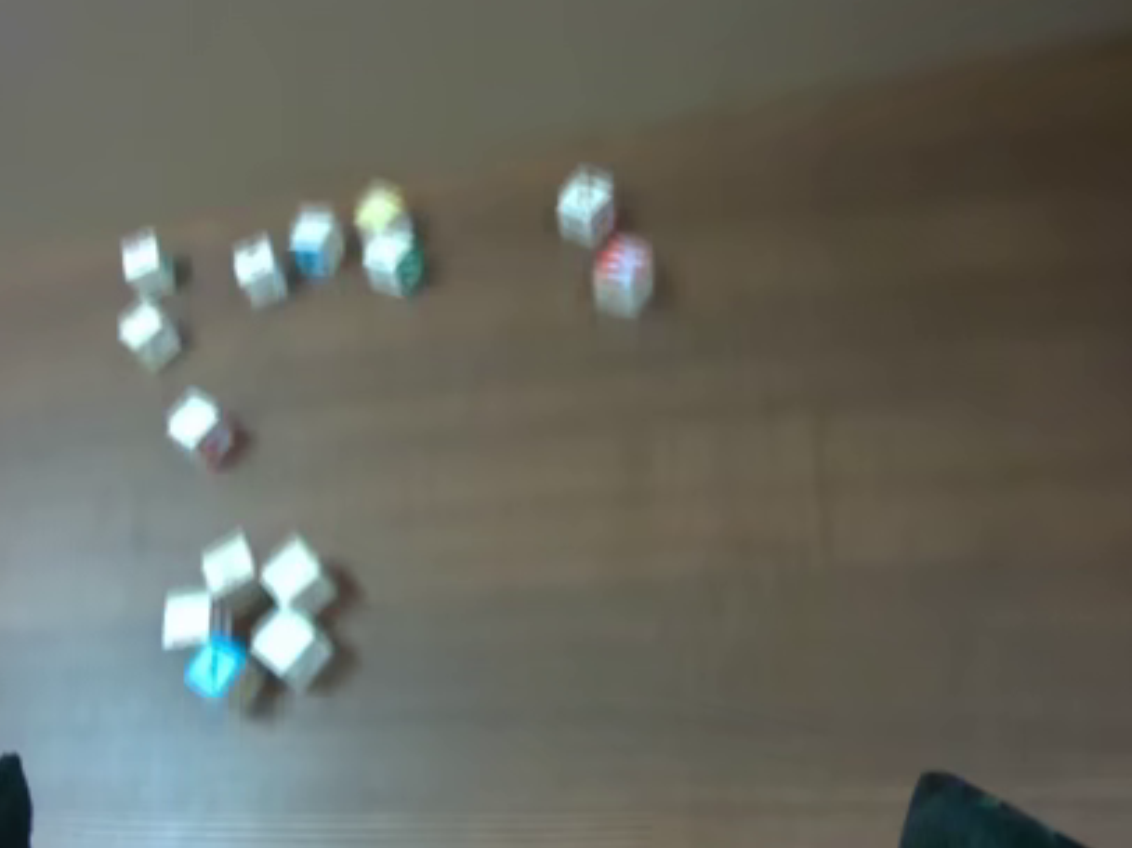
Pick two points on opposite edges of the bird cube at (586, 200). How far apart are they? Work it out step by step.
Physical span: about 5.4 cm
Edges: (586, 168), (586, 246)
Span in pixels = 246 - 168 = 78 px
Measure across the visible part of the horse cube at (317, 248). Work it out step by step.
Physical span: about 5.3 cm
Edges: (317, 207), (317, 277)
Span in pixels = 277 - 207 = 70 px
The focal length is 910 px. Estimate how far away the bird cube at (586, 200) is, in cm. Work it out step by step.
Distance = focal length * physical span / span in pixels = 910 * 5.4 / 78 = 63.0 cm
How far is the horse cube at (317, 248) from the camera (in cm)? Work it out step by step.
Distance = focal length * physical span / span in pixels = 910 * 5.3 / 70 = 68.9 cm
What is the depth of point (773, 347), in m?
0.564
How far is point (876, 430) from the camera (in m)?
0.517
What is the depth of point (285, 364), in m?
0.665
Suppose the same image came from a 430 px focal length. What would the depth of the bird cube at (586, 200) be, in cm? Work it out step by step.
Distance = focal length * physical span / span in pixels = 430 * 5.4 / 78 = 29.8 cm
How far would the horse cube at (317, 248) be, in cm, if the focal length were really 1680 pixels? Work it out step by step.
Distance = focal length * physical span / span in pixels = 1680 * 5.3 / 70 = 127.2 cm
